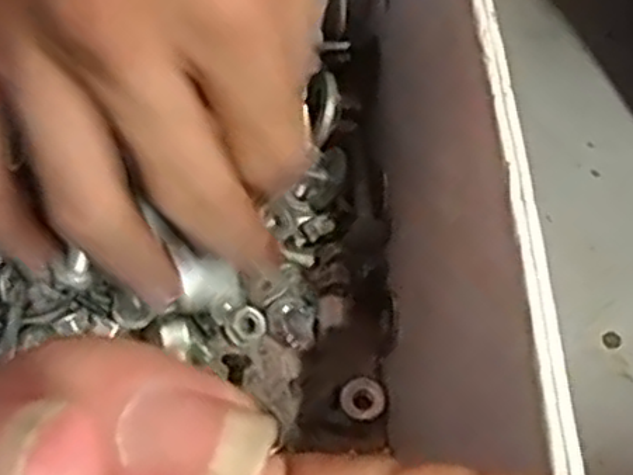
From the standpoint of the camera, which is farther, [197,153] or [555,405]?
[197,153]

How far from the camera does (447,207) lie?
0.825 feet

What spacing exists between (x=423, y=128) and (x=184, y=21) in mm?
112

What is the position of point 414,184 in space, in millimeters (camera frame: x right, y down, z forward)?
(28, -15, 262)

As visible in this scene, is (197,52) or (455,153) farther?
(455,153)

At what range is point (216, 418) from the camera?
7.6cm

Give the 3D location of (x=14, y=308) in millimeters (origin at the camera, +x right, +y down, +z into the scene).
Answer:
(-84, 20, 240)

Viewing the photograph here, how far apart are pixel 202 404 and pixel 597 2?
0.31 meters

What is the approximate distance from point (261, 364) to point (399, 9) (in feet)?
0.38

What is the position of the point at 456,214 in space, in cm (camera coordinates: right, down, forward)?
(3.8, -0.6, 24.9)

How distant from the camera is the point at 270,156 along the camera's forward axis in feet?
0.66

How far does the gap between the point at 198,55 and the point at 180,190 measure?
0.04 m

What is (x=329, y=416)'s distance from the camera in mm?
252

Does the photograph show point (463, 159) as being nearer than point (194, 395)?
No

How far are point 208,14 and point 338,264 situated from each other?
10.8 cm

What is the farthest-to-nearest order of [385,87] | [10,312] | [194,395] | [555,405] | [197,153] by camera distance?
1. [385,87]
2. [10,312]
3. [197,153]
4. [555,405]
5. [194,395]

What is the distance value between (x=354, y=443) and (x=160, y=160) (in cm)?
10.2

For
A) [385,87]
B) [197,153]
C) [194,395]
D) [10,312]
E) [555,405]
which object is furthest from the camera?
[385,87]

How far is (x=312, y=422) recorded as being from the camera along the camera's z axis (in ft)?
0.82

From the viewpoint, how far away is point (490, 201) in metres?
0.24

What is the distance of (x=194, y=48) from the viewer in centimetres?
17.2

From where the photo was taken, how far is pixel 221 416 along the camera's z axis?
76mm

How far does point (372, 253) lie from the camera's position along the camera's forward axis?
26.2cm
